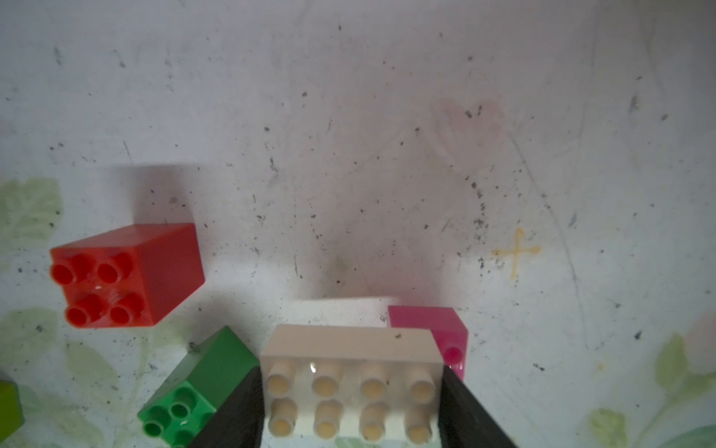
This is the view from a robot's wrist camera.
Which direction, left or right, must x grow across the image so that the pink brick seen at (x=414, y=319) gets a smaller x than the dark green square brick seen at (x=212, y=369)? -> Left
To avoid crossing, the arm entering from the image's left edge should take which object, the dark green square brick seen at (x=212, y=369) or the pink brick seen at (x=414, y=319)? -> The dark green square brick
